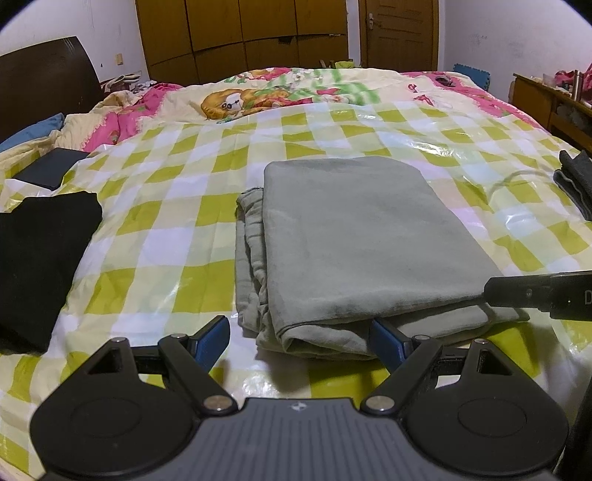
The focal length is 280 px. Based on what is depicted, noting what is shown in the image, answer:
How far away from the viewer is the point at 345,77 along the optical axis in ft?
2.884

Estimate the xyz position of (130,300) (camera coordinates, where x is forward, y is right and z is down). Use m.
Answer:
(0.224, -0.157, 0.041)

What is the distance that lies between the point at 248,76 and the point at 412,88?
0.628 m

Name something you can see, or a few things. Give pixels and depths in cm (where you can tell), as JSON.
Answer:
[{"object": "checked plastic sheet", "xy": [167, 252], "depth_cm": 26.4}, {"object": "dark headboard", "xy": [41, 78]}, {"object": "dark folded cloth", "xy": [577, 178]}, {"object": "folded black garment", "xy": [37, 255]}, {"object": "grey pants", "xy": [355, 244], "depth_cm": 20.1}, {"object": "cartoon quilt", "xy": [281, 93], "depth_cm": 67.7}]

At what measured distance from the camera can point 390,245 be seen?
0.202 m

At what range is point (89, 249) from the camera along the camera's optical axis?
11.18 inches

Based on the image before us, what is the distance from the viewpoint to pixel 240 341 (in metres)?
0.188

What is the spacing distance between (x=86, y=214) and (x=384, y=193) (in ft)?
1.275

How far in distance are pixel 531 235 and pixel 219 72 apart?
2.334 meters

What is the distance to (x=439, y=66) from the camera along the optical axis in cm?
225.4

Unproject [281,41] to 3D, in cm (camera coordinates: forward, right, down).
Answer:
(169.4, -13.4, -169.0)

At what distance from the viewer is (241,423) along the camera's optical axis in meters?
0.053

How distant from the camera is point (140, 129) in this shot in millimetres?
589

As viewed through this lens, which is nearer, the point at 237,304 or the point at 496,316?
the point at 496,316

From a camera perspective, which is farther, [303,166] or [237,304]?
[303,166]

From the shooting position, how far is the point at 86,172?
0.434 meters

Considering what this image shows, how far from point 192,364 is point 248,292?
0.138 m

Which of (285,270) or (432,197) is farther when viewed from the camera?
(432,197)
